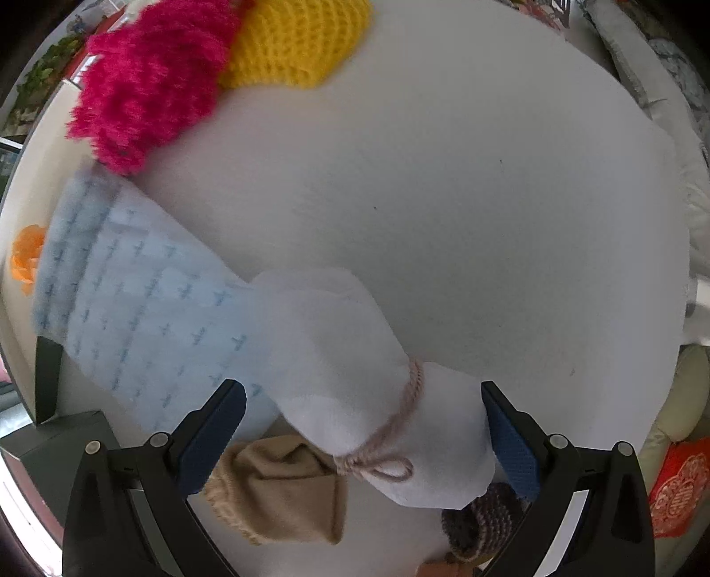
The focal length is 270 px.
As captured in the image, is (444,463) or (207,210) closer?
(444,463)

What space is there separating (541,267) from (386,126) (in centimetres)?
12.7

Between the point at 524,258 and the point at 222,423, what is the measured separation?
176 millimetres

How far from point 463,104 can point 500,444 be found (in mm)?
190

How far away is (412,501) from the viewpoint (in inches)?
3.12

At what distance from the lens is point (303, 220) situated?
0.138 meters

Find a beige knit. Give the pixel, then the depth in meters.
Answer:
[284, 489], 0.118 meters

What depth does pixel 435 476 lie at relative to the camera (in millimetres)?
78

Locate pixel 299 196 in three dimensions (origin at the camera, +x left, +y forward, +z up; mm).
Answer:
(30, 137, 56)

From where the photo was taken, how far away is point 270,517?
11.2cm

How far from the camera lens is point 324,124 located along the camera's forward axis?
13.4cm

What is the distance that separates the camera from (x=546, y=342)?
147 mm

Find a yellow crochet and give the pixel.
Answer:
[297, 40]

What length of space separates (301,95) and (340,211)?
84mm

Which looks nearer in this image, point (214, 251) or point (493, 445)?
point (493, 445)

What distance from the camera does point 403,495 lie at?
0.078 m

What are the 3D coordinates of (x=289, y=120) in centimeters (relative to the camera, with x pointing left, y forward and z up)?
(3.9, 13.3, 10.7)

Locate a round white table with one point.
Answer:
[487, 199]

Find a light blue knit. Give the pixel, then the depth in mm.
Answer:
(133, 320), 128 mm

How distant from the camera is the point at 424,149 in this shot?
0.136 metres
